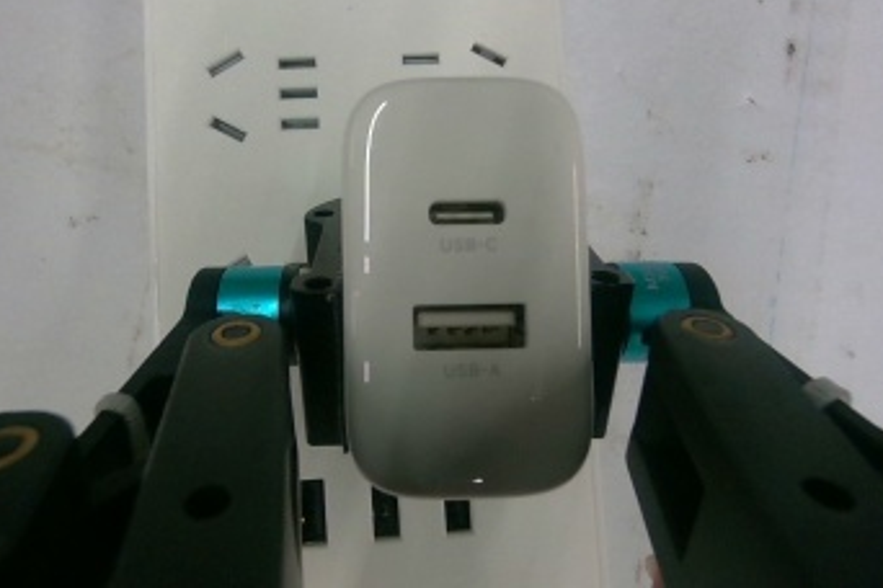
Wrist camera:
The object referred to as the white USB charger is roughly 58 millimetres long.
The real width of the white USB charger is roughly 34 millimetres.
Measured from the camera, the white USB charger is 76 millimetres away.
